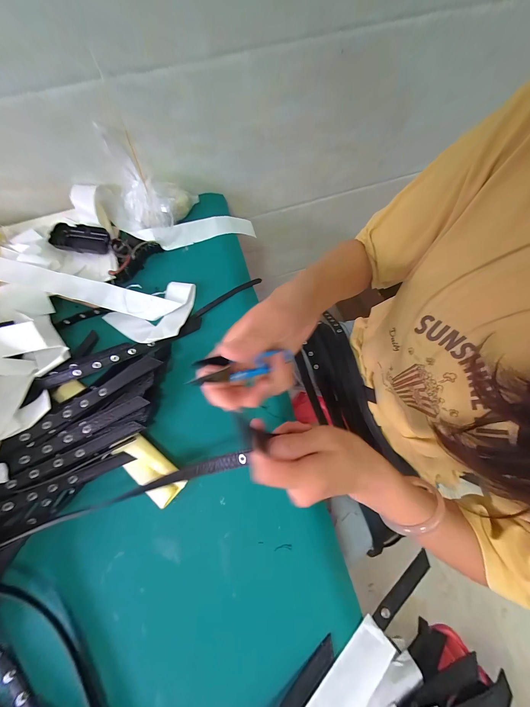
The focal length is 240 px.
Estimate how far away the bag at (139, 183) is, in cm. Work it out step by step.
Edge pixels: (93, 123), (190, 210)
Real size: about 24.8 cm
Apparent size = sqrt((190 - 93)^2 + (210 - 123)^2) = 130 px
Depth = focal length * real size / apparent size = 240 * 24.8 / 130 = 45.8 cm
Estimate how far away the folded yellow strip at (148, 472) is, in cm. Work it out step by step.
Edge pixels: (123, 444), (173, 499)
Real size: about 11.0 cm
Apparent size = sqrt((173 - 123)^2 + (499 - 444)^2) = 74 px
Depth = focal length * real size / apparent size = 240 * 11.0 / 74 = 35.7 cm
